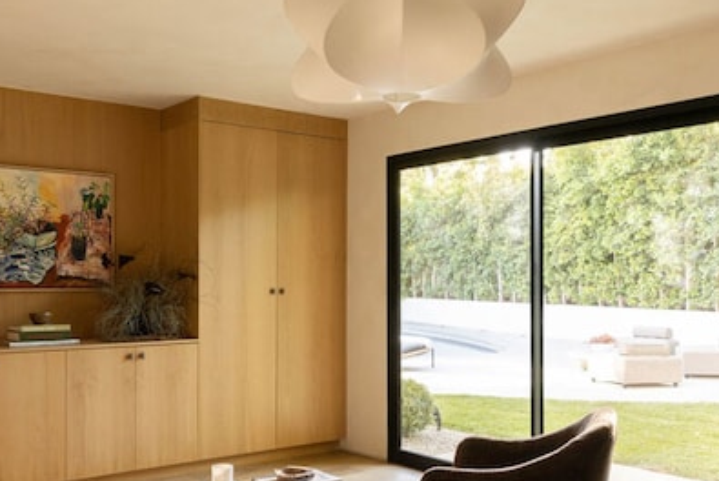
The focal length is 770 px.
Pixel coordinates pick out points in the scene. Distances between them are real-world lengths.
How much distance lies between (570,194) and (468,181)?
2.40 feet

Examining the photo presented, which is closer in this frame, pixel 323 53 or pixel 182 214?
pixel 323 53

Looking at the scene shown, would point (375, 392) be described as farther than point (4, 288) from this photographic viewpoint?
Yes

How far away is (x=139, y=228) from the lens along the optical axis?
5140 mm

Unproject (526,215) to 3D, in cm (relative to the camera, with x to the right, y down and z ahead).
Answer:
(95, -13, 451)

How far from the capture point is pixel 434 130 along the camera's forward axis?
16.3 feet

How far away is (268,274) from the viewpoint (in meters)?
5.16

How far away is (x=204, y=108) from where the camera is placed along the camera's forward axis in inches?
192

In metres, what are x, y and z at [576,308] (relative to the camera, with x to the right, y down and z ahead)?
(1.17, 0.38, 4.26)

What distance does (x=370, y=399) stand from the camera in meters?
5.35

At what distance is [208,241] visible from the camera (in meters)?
4.84

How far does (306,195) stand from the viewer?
5.38m

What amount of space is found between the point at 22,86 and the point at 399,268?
2.67 m

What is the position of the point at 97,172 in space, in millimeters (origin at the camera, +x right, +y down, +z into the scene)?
(-1724, -450, 4941)

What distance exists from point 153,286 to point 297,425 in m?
1.41

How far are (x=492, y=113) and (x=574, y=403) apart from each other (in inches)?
67.4

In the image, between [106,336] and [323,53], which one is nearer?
[323,53]

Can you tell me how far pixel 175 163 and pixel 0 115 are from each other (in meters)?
1.12

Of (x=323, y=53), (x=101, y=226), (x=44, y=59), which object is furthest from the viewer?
(x=101, y=226)

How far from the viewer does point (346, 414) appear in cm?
554

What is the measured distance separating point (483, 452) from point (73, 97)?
139 inches

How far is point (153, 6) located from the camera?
3308 mm

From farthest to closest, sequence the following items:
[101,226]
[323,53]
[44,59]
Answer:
1. [101,226]
2. [44,59]
3. [323,53]
